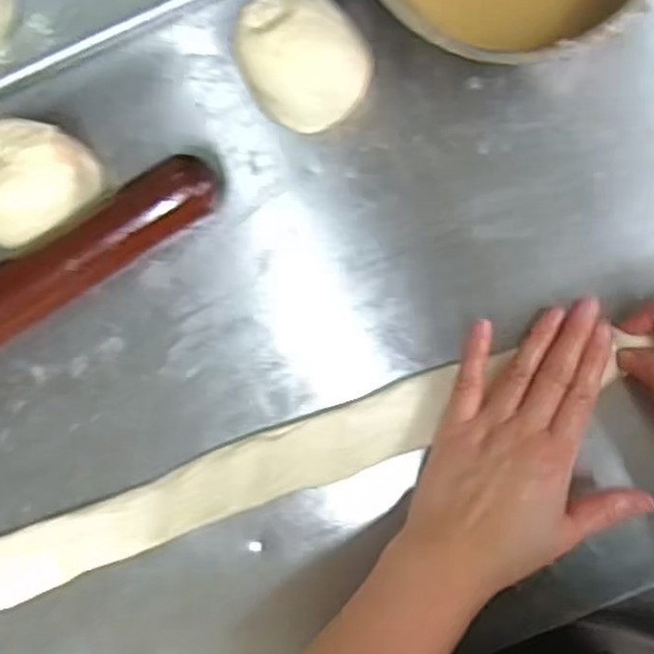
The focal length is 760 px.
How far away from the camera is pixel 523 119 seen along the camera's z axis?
1.486ft

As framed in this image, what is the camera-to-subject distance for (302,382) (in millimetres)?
472

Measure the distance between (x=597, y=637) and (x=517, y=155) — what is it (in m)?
0.31

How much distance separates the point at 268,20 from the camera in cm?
43.3

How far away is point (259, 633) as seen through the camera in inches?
19.12

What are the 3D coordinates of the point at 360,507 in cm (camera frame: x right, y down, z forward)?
(2.3, 11.3, 47.9)

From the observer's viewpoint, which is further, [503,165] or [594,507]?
[503,165]

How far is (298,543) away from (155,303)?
0.561 ft

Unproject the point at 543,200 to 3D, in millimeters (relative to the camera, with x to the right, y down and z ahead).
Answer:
(132, -76, 448)

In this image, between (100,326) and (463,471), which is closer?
(463,471)

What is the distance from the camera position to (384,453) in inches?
17.68

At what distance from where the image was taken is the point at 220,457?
1.544ft

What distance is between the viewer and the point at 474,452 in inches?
15.97

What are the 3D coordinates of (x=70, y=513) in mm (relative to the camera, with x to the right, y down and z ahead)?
(-148, 111, 482)

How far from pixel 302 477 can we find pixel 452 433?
0.321 ft

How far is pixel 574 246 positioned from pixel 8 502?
1.245ft

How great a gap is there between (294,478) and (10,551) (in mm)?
175

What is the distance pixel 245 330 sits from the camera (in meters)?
0.47

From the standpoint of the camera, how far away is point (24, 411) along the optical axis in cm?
49.4

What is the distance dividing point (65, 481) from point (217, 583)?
0.369 ft
